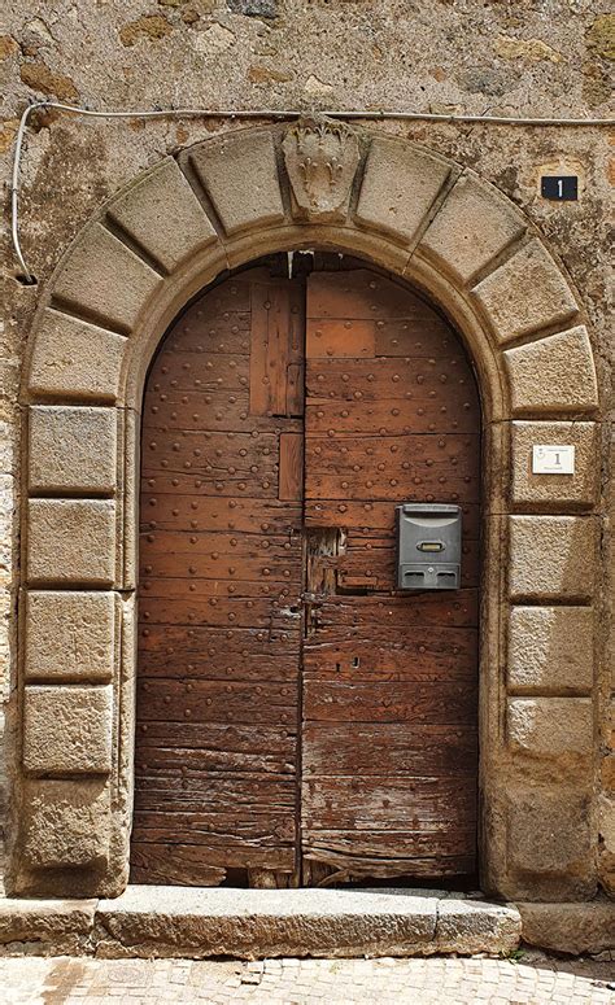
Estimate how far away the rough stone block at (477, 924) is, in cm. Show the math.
Edges: (435, 926), (521, 933)
Actual span ~ 33.1 cm
Apparent span = sqrt((521 - 435)**2 + (933 - 926)**2) = 86 px
Focal length ~ 930 px
Depth = focal length * actual span / apparent span = 930 * 33.1 / 86 = 357.9 cm
